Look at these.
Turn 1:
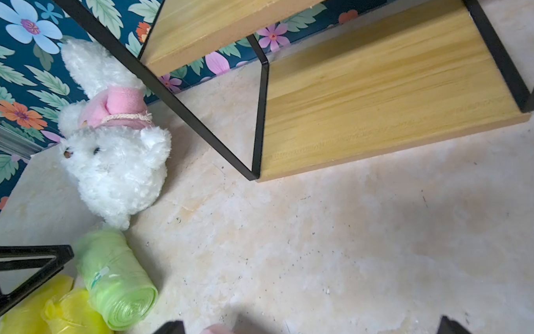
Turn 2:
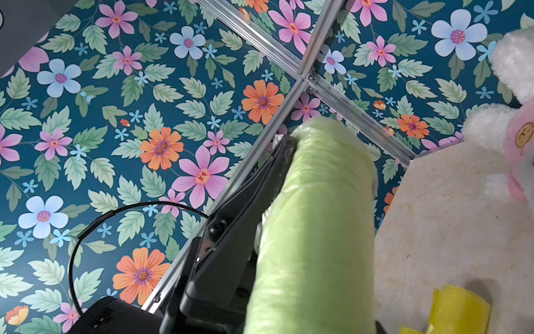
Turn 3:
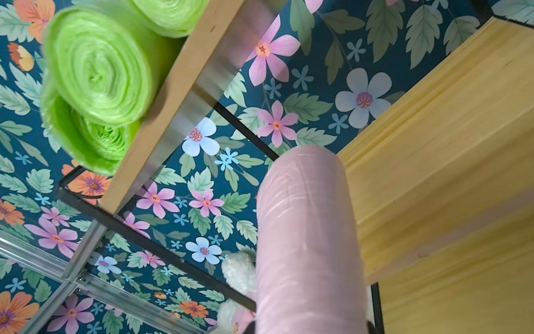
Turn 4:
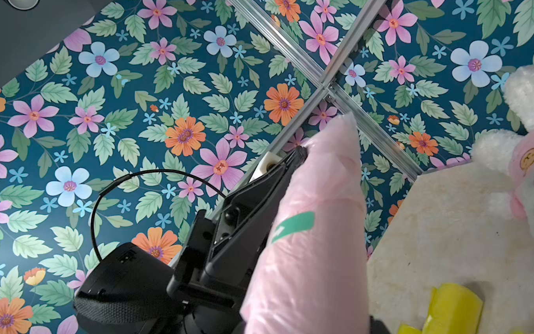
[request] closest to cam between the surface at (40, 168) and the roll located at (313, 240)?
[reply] The roll located at (313, 240)
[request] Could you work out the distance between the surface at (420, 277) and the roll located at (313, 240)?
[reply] 0.491 metres
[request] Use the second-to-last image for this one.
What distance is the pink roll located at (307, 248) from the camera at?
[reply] 0.088 metres
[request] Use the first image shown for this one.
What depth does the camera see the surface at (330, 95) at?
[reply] 0.336 metres
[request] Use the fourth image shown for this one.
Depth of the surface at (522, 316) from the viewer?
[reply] 0.269 metres
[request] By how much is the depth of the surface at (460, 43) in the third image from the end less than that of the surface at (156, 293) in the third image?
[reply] 0.376 metres
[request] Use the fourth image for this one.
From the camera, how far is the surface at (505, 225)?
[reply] 0.370 metres
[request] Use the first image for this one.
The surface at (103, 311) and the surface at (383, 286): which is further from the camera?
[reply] The surface at (103, 311)
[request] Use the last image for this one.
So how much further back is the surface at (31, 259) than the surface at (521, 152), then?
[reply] 0.313 metres
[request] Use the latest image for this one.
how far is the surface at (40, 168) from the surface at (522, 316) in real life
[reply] 0.919 metres
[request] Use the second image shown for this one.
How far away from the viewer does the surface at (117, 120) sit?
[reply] 0.723 metres
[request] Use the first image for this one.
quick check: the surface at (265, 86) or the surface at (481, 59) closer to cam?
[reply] The surface at (481, 59)
